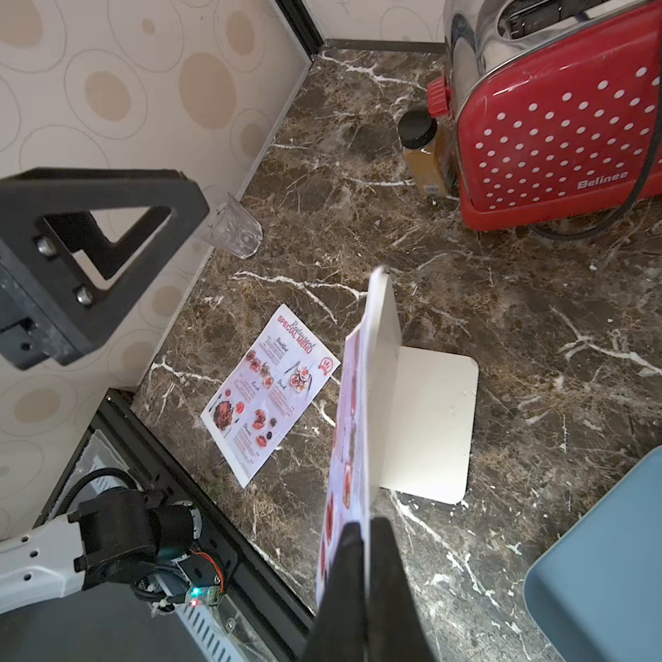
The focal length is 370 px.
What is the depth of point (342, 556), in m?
0.079
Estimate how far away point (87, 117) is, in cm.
52.0
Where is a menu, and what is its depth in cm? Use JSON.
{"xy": [255, 407], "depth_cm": 53.2}
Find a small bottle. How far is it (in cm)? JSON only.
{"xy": [425, 136], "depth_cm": 40.9}
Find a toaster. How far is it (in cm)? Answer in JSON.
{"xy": [546, 90], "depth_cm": 28.3}
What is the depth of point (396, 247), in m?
0.506
